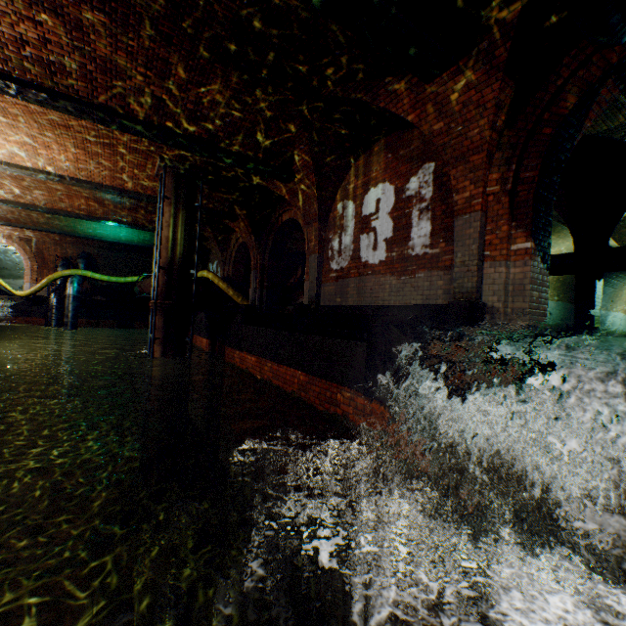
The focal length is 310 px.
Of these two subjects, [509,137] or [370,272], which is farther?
[370,272]

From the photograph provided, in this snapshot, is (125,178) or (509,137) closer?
(509,137)

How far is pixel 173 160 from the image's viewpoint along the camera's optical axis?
934cm

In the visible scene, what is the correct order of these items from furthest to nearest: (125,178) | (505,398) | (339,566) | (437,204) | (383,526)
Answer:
(125,178)
(437,204)
(339,566)
(383,526)
(505,398)

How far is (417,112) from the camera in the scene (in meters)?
5.65

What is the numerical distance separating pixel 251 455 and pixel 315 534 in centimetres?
290

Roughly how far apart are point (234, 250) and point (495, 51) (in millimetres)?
14544

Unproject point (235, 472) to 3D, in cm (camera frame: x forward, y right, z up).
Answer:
(852, -212, -435)

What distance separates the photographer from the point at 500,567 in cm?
293

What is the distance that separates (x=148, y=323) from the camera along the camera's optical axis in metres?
22.7

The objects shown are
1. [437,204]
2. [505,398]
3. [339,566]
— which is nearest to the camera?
[505,398]

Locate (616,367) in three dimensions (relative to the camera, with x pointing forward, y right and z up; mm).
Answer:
(4660, 4522, -808)

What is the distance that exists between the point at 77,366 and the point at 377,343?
23.4 meters

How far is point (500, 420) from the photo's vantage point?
9.65ft

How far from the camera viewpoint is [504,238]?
497 cm

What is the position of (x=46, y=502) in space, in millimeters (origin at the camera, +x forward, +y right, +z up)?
(8867, -7551, -5362)

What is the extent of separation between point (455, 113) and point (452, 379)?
181 inches

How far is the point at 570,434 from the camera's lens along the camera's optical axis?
2488 mm

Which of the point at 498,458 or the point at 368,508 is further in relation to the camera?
the point at 368,508

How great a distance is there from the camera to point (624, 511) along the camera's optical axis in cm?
226

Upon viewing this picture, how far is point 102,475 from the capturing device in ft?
33.6

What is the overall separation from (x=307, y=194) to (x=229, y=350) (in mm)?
5249

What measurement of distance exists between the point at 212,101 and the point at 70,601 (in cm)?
1020
